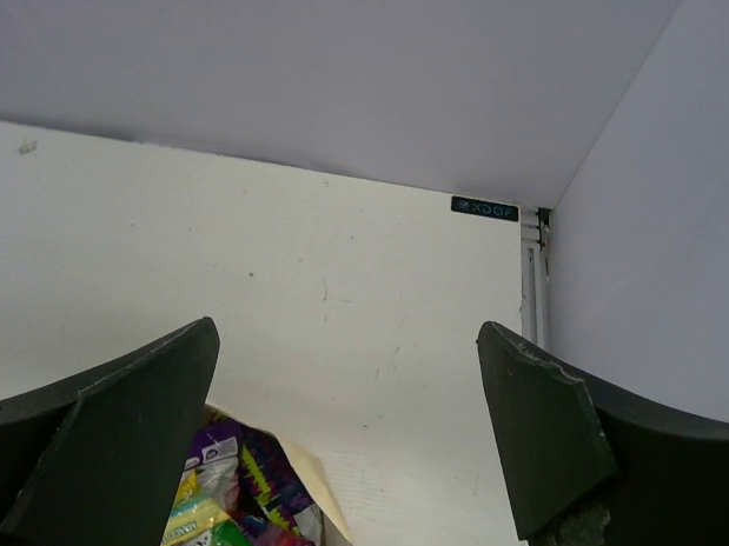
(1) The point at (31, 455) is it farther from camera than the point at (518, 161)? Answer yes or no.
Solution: no
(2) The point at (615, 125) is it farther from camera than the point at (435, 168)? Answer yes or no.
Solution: no
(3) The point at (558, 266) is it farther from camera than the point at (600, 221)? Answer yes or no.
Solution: yes
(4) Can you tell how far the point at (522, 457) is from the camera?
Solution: The estimated depth of the point at (522, 457) from the camera is 109 mm.
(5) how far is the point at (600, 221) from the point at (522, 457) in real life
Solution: The direct distance between the point at (522, 457) and the point at (600, 221) works out to 557 mm.
